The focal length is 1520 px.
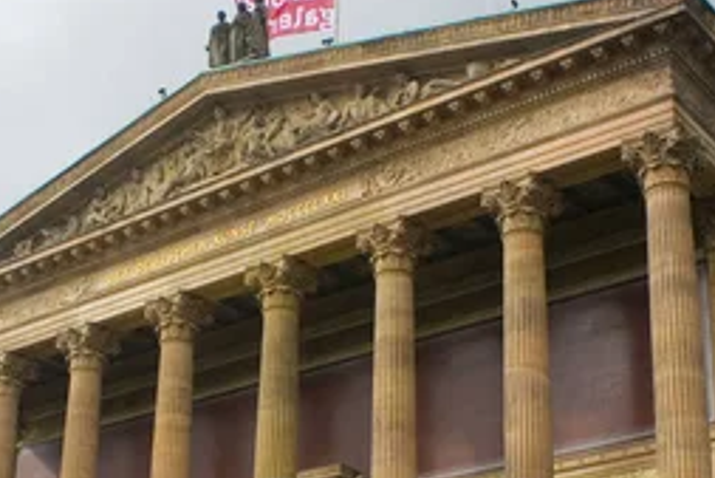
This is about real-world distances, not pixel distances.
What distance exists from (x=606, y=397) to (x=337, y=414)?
850 centimetres

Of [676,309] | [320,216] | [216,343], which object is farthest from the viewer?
[216,343]

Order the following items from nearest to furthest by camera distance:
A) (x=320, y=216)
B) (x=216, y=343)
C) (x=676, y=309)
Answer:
(x=676, y=309) → (x=320, y=216) → (x=216, y=343)

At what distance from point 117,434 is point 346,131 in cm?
1520

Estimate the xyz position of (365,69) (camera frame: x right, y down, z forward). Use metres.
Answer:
(0.19, -4.06, 37.14)

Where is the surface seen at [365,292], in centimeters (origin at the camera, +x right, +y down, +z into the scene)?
(23, 147, 4171)

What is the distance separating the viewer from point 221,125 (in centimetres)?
4079

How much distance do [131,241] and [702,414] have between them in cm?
1801

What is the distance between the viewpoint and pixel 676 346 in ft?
98.1

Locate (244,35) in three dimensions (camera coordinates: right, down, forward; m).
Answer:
(-3.04, -5.43, 41.38)

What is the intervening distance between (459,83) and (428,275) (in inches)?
275

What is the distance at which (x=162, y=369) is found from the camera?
3936 centimetres

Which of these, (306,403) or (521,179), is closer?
(521,179)

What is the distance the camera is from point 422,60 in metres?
36.1

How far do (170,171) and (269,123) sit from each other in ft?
12.0

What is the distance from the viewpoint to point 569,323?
36.8 m

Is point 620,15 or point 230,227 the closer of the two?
point 620,15

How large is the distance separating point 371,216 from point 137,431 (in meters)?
14.0

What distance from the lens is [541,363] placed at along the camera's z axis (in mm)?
31575

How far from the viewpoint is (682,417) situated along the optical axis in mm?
29268

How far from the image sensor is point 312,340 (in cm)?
4230

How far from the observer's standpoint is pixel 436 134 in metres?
35.5

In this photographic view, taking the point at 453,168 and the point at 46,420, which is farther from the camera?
the point at 46,420
